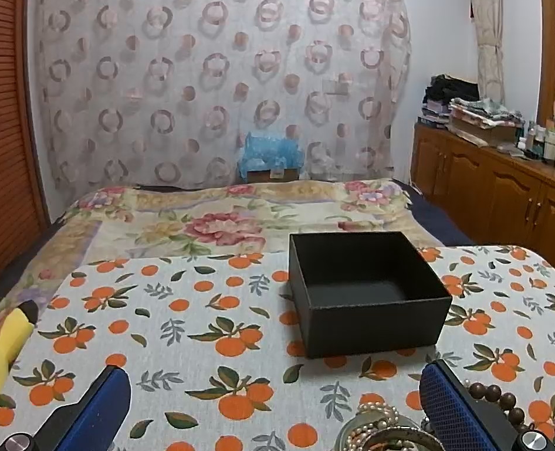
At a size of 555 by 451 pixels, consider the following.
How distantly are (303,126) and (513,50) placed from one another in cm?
145.6

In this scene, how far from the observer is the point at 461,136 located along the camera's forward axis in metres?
1.810

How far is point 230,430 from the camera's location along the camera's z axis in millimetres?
224

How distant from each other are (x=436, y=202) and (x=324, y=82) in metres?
1.008

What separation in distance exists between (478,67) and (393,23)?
594mm

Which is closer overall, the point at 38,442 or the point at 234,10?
the point at 38,442

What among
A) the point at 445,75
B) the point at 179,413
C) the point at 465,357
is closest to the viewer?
the point at 179,413

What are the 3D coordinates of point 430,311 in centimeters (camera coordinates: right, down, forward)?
(13.0, 7.1, 28.1)

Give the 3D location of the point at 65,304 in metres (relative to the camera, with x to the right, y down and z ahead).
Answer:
(-0.238, 0.083, 0.347)

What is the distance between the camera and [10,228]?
933 millimetres

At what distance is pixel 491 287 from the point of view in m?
0.388

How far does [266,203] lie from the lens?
1.412 metres

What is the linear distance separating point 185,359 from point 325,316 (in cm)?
12.6

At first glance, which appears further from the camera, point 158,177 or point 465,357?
point 158,177

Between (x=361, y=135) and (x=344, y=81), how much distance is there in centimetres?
36.0

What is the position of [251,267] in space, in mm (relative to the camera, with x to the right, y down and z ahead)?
(-30, 49, 422)

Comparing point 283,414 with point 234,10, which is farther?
point 234,10

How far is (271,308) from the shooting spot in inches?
13.94

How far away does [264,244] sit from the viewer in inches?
42.84

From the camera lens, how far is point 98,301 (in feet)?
1.172

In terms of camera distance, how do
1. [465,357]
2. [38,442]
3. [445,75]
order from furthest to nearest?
1. [445,75]
2. [465,357]
3. [38,442]

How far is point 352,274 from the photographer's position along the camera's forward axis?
0.393m

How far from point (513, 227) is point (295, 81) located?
1453 mm
